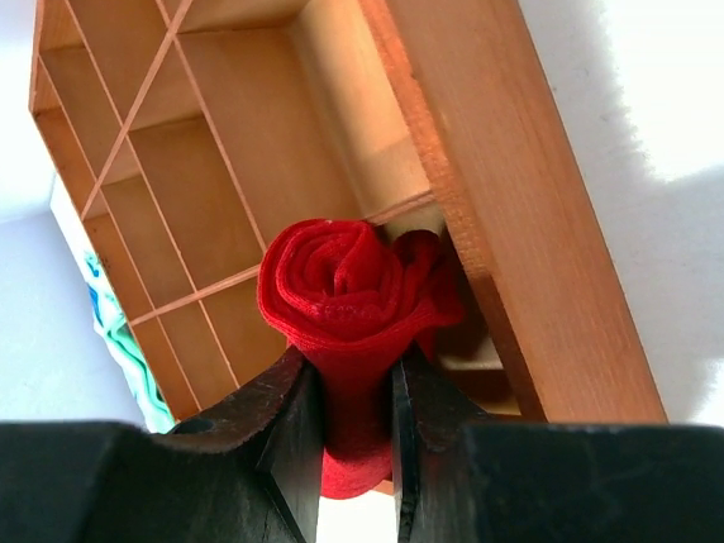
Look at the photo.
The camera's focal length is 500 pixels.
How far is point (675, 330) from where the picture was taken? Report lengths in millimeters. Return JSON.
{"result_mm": 124}

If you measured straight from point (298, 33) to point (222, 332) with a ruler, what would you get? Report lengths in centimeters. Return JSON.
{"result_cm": 13.6}

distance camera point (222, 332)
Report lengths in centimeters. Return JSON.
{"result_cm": 23.9}

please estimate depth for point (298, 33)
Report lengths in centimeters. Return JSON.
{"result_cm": 18.2}

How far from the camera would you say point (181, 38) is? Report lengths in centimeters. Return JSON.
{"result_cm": 16.5}

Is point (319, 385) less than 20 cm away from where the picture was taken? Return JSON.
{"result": true}

